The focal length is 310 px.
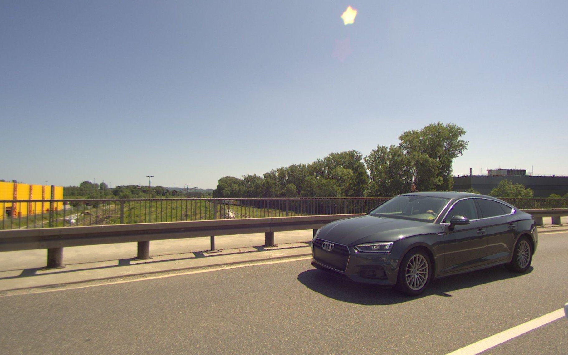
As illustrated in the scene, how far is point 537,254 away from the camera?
19.4ft

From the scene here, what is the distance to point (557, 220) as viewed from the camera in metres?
13.0

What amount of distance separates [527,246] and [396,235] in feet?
10.9

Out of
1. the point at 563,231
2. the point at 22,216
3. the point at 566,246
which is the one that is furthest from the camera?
the point at 563,231

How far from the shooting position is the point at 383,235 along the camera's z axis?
4405 millimetres

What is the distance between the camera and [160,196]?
8.35m

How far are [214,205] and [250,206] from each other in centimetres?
113

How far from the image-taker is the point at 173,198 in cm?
841

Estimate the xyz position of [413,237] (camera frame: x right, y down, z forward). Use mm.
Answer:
(1805, 802, 4308)

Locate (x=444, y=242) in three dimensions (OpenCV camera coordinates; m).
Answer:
(2.44, 0.94, 4.68)

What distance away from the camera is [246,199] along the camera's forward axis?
9.65 metres

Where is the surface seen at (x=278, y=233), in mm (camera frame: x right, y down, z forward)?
(-153, 1493, 8463)

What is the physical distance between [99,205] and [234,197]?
11.8 ft

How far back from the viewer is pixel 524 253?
5.70 metres

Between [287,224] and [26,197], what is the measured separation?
5.94 m

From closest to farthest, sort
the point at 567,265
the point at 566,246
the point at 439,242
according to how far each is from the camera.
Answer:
1. the point at 439,242
2. the point at 567,265
3. the point at 566,246

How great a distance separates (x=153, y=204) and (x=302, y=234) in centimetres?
411

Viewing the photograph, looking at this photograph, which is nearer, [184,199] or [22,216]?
[22,216]

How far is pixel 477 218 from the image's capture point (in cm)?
475

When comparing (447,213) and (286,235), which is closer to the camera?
(447,213)

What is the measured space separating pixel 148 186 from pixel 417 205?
154 feet

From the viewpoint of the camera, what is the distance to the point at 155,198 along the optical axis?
327 inches

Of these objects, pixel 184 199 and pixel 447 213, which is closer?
pixel 447 213
